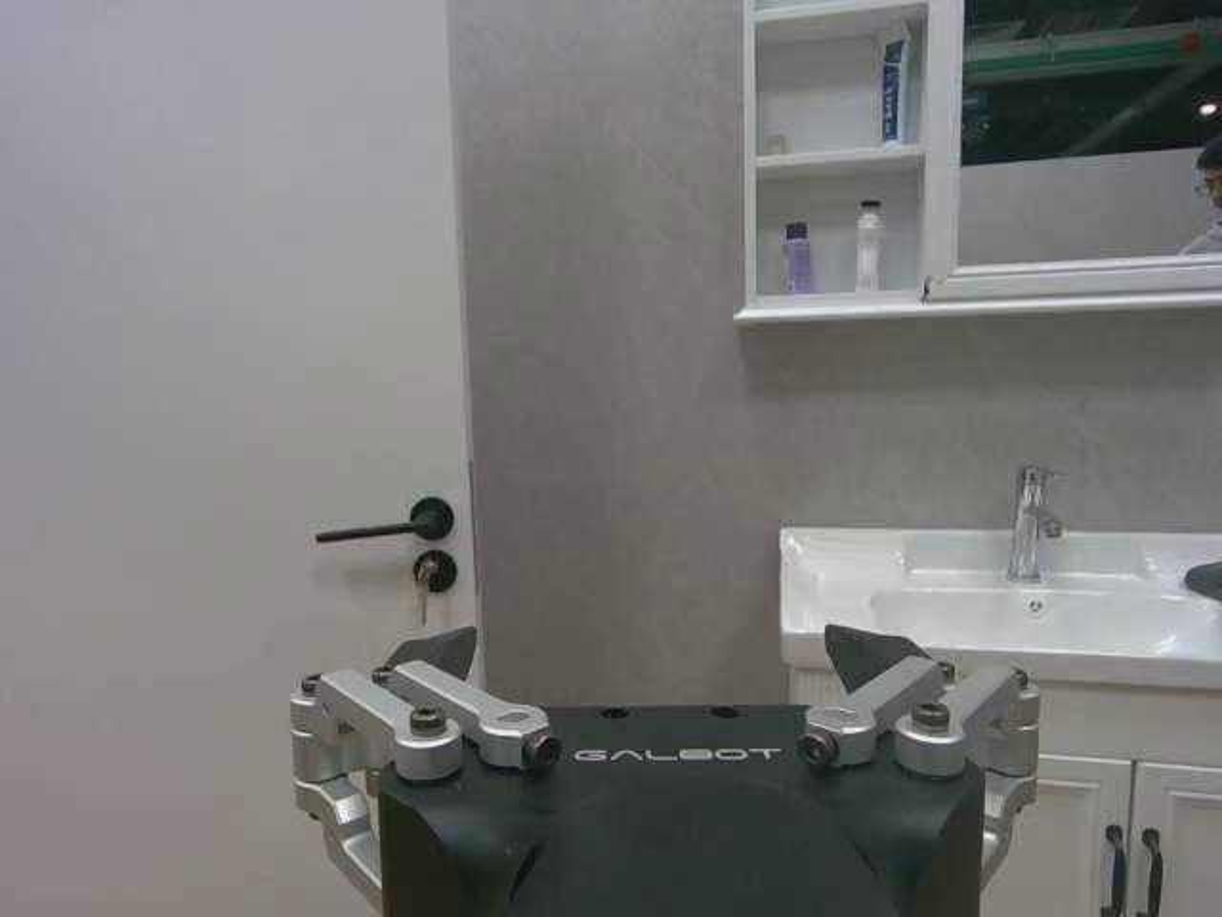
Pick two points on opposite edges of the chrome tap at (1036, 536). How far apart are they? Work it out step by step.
Actual size ≈ 18.3 cm
Opposite edges: (1032, 581), (1043, 469)
Apparent size = √((1043 - 1032)² + (581 - 469)²) = 113 px
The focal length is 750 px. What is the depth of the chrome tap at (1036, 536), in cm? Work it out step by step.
Distance from the camera = focal length · actual size / apparent size = 750 · 18.3 / 113 = 121.5 cm
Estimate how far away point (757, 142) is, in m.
1.194
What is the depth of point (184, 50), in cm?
82.4
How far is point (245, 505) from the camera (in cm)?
88.4
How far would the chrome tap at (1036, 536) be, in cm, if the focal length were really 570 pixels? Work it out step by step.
Distance from the camera = focal length · actual size / apparent size = 570 · 18.3 / 113 = 92.3 cm
